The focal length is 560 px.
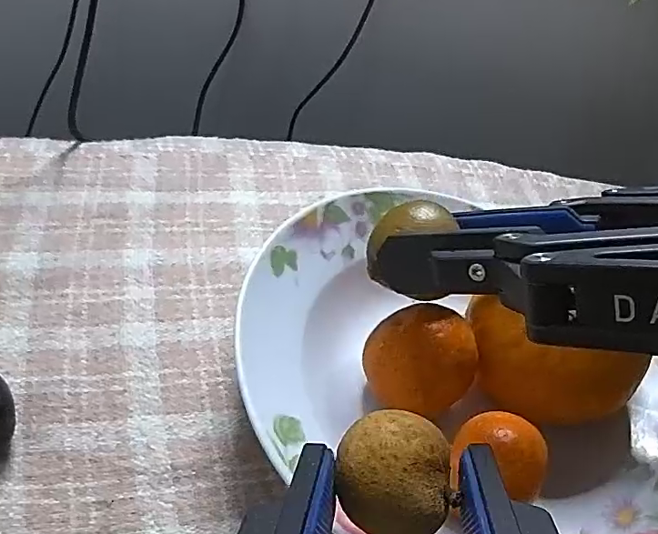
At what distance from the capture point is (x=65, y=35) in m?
0.343

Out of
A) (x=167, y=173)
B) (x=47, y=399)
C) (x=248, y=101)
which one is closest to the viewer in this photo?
(x=47, y=399)

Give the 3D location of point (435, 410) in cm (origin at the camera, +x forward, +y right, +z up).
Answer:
(18.4, 3.6, -4.9)

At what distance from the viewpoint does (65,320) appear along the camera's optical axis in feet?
0.626

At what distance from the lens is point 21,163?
24.0 centimetres

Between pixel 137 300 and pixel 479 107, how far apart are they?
0.385 meters

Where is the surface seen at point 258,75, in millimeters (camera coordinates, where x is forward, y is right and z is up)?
(418, -57, 149)

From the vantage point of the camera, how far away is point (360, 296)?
22.2 cm

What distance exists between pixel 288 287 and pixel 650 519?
154 mm

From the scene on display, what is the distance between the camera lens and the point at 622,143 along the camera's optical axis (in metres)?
0.563

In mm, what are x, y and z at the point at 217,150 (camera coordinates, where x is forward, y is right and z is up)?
(291, -60, 62)

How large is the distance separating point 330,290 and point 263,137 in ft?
0.910

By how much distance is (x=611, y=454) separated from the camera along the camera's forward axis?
0.191 metres

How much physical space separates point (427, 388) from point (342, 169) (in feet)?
0.524

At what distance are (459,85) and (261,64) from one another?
17.3cm

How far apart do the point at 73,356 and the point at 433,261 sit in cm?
12.7

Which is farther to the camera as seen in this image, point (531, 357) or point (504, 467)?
point (531, 357)

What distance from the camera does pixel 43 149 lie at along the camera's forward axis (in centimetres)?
25.3

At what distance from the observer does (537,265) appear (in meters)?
0.111

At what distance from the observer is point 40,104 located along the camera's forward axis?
34.2 centimetres

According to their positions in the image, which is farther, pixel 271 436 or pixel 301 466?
pixel 271 436

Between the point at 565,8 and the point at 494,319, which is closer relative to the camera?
the point at 494,319

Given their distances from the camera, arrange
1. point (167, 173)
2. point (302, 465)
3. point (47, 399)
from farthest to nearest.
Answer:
point (167, 173), point (47, 399), point (302, 465)
